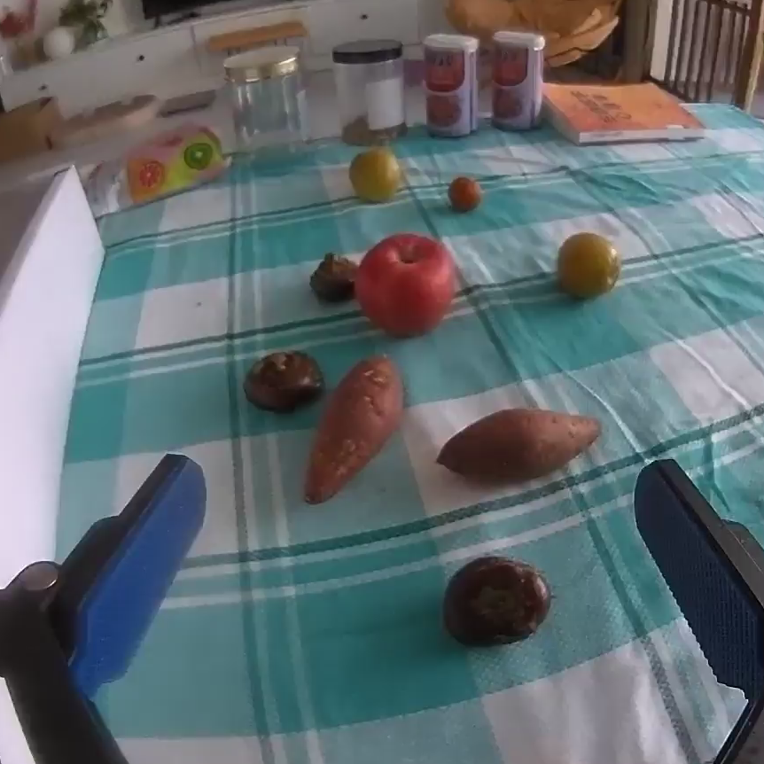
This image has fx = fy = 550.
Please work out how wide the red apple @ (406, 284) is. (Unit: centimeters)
6.8 cm
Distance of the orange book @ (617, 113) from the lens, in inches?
25.7 in
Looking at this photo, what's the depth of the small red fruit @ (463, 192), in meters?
0.496 m
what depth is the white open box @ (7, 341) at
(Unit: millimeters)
253 mm
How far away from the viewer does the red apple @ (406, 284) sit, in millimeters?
345 mm
